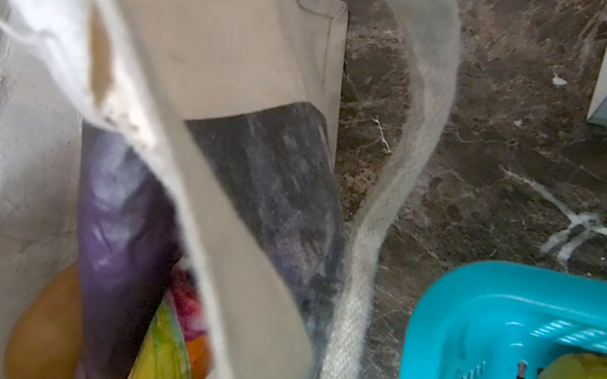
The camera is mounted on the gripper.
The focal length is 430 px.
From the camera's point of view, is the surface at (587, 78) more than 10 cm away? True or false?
true

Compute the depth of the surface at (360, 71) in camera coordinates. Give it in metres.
0.302 m

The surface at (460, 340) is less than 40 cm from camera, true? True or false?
true

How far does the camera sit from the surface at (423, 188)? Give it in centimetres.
28.1 cm

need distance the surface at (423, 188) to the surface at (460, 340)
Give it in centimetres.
11.1 cm

